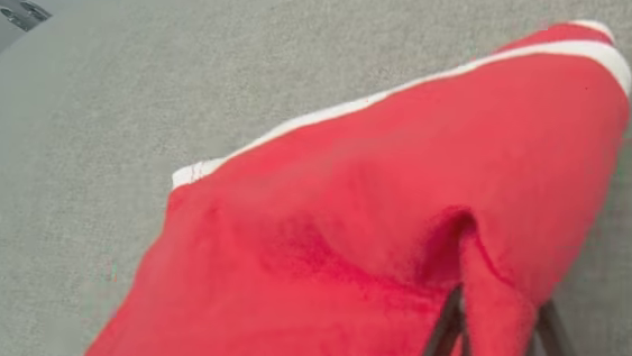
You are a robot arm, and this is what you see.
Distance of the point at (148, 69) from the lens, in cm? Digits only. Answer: 34
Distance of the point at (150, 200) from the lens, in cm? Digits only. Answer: 28
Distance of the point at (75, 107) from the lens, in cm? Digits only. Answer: 38
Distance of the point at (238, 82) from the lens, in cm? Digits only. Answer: 28
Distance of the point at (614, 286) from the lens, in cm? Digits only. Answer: 12
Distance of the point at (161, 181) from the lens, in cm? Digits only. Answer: 28
